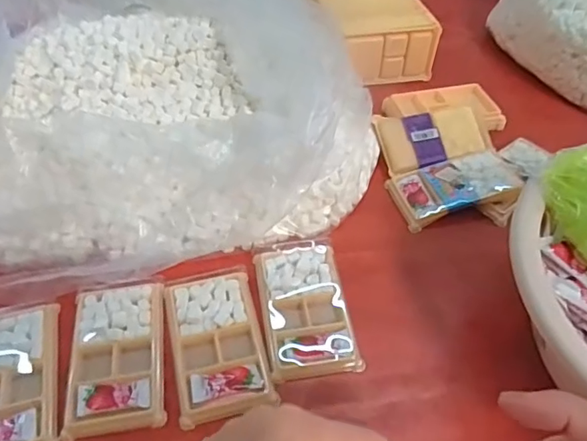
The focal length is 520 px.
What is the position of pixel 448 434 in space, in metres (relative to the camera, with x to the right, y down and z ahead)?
(0.122, 0.167, 0.407)

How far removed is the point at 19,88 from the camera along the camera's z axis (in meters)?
0.570

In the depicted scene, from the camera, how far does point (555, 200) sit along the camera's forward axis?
1.395 feet

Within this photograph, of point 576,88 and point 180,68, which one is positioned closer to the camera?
point 180,68

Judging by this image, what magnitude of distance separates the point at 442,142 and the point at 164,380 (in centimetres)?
41.1

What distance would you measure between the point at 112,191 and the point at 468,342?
0.377 m

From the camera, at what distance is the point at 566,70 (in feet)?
2.264

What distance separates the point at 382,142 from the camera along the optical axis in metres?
0.615

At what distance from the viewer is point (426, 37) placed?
0.696 meters

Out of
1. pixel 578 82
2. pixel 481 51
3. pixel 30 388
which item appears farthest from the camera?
pixel 481 51

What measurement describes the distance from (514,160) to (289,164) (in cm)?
29.8

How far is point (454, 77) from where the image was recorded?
0.770 meters

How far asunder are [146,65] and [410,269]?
373 mm

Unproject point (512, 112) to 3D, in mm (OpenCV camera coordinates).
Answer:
(297, -146, 706)

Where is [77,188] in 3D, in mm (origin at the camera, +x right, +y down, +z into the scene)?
(-221, -32, 533)

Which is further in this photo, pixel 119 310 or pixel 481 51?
pixel 481 51

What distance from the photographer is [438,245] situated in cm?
54.8

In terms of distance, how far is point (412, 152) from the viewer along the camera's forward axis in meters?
0.613

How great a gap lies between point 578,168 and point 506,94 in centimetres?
33.6

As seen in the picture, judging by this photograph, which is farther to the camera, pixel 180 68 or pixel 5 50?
pixel 180 68

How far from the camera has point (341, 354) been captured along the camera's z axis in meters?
0.449

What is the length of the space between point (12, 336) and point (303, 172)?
29.2cm

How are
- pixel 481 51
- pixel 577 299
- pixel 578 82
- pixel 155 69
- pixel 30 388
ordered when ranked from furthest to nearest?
pixel 481 51, pixel 578 82, pixel 155 69, pixel 30 388, pixel 577 299
